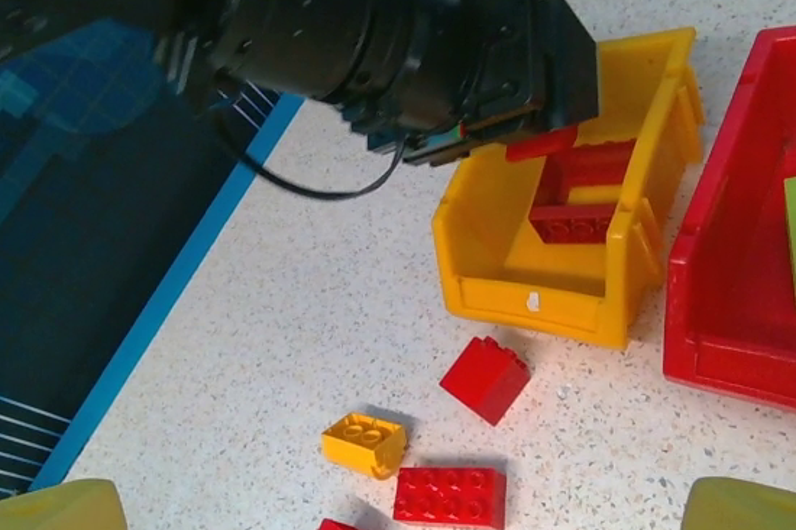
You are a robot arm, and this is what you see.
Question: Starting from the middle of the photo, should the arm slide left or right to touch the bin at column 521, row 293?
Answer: right

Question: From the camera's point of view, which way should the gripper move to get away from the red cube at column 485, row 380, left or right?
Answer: left

